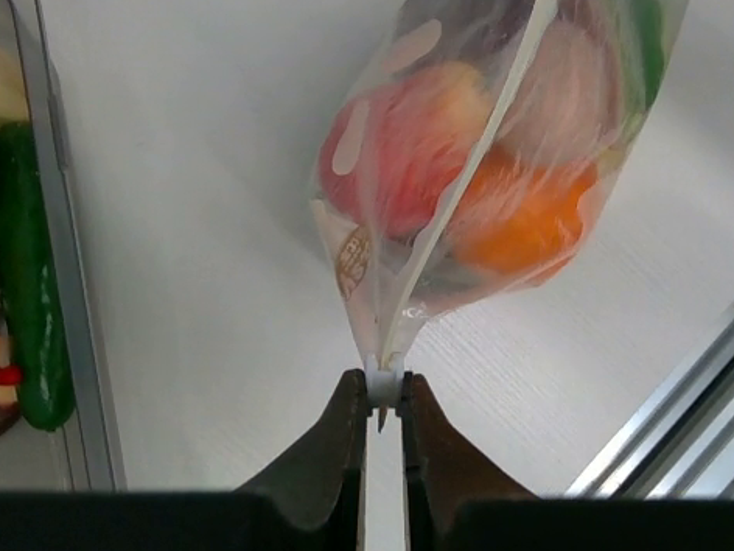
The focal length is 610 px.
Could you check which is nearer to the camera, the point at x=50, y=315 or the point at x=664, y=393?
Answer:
the point at x=50, y=315
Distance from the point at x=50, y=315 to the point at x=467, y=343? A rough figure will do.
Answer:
roughly 24 cm
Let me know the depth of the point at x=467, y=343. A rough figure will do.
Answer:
roughly 39 cm
